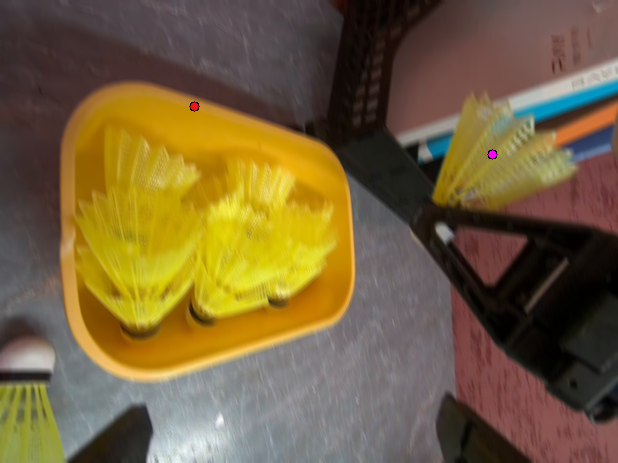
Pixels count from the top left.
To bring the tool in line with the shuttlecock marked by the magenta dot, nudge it right.
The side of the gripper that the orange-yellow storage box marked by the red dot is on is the left.
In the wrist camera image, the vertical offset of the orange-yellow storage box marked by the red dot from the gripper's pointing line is 3.0 inches up.
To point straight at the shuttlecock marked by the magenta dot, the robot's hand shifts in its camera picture up.
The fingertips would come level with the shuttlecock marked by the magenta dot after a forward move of 3.9 inches.
